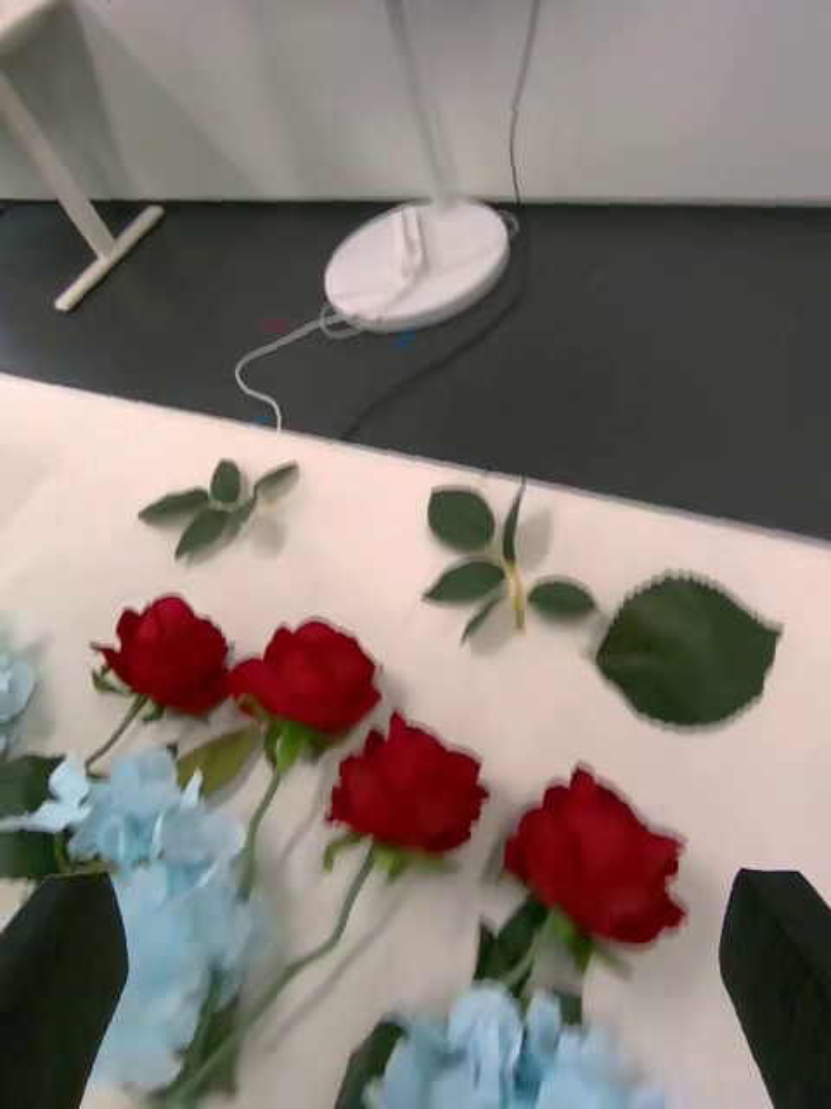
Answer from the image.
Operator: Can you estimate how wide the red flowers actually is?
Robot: 7.6 centimetres.
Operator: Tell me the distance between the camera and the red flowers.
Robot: 34.5 centimetres.
